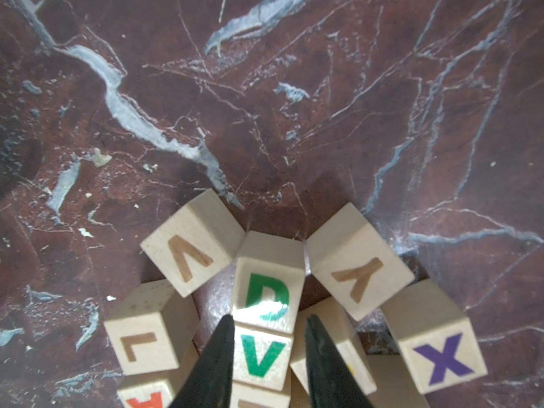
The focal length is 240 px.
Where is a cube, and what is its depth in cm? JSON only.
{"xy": [192, 248], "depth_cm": 10.2}
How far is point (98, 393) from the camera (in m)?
0.164
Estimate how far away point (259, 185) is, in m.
0.125
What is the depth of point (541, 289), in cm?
12.3
